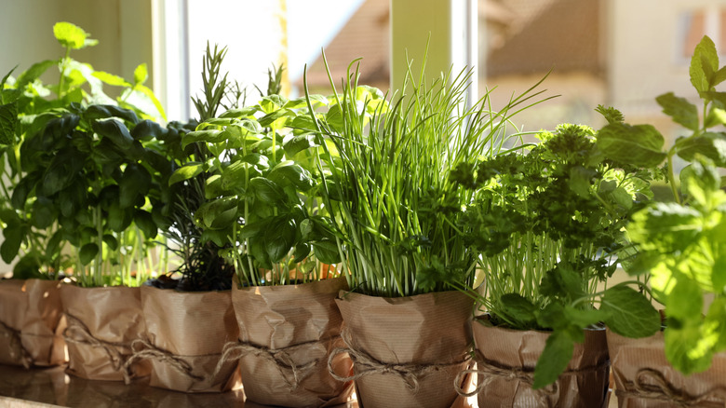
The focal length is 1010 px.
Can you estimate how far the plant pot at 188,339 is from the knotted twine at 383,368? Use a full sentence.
The Euclidean distance from the knotted twine at 383,368 to the plant pot at 188,339 measures 22.9 cm.
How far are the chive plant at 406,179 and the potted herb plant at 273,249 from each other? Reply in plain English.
Straight-line distance, the chive plant at 406,179 to the potted herb plant at 273,249: 13.5 cm.
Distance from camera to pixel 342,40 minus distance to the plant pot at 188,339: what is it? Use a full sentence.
How much farther pixel 342,40 is than the plant pot at 188,339 from the camera: 30.0 cm.
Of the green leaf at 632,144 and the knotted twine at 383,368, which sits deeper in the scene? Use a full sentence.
Seen from the camera, of the green leaf at 632,144 and the knotted twine at 383,368 the further one is the knotted twine.
